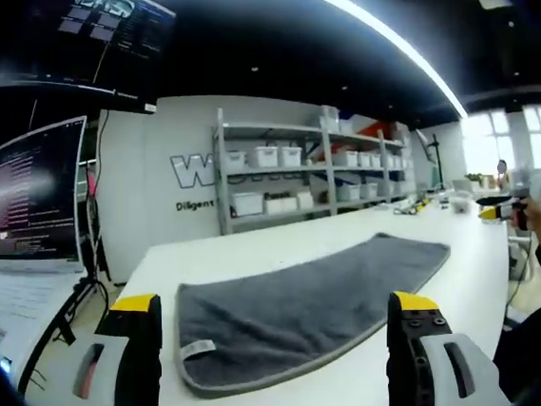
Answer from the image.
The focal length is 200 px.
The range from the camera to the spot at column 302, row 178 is three hundred fifty-nine centimetres.
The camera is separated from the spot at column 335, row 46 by two hundred twenty-six centimetres.
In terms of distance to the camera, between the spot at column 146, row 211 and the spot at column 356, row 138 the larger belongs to the spot at column 356, row 138.
